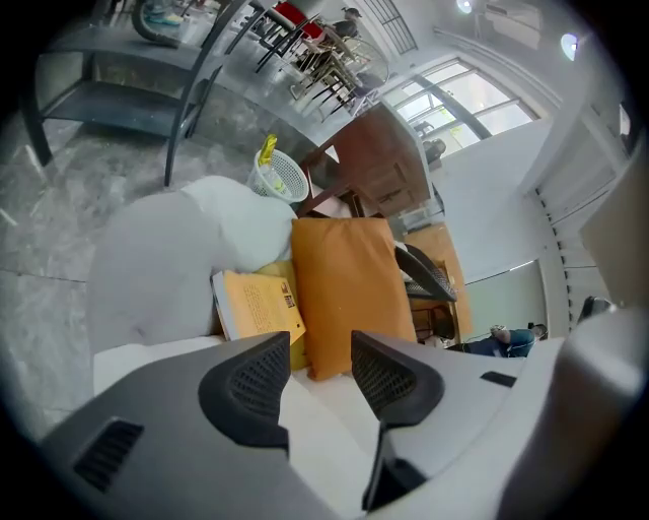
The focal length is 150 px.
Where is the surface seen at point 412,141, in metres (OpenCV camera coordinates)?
(0.367, -0.478, 0.488)

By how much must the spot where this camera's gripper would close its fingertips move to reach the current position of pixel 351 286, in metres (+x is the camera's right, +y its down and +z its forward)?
(0.076, 0.029, 0.329)

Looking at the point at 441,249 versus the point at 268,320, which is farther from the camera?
the point at 441,249

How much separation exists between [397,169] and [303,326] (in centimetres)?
78.0

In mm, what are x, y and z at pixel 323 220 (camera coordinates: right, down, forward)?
(5, -127, 511)

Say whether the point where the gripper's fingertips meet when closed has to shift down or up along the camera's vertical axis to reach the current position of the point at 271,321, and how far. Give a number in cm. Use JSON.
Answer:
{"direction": "down", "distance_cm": 7.8}

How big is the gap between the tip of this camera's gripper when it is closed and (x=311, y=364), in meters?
0.41

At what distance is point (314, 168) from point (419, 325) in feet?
8.85

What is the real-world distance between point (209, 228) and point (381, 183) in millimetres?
789

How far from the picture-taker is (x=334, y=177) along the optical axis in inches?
43.79

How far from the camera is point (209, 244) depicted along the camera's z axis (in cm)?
24.5

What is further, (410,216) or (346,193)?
(410,216)

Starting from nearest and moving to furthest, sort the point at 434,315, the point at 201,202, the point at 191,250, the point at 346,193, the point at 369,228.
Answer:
the point at 191,250 < the point at 201,202 < the point at 369,228 < the point at 346,193 < the point at 434,315

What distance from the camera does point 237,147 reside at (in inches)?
28.31

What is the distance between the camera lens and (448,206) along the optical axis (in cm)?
236.4

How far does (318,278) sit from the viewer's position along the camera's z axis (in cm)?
44.6

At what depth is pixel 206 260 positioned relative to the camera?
0.755ft

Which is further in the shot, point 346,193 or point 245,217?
point 346,193

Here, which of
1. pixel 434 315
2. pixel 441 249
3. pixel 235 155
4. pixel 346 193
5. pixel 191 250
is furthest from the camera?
pixel 441 249

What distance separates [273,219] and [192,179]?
1.595ft

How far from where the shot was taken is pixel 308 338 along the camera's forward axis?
0.42 m

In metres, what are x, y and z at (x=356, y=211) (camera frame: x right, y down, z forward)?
(0.303, -0.416, 1.320)

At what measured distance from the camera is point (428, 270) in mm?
489

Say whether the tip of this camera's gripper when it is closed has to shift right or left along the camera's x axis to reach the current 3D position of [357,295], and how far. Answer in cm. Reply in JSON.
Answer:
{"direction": "right", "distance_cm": 9.3}

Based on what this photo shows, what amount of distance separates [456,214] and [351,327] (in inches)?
126.55

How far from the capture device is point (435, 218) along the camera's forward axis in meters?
2.38

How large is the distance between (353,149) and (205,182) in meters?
0.70
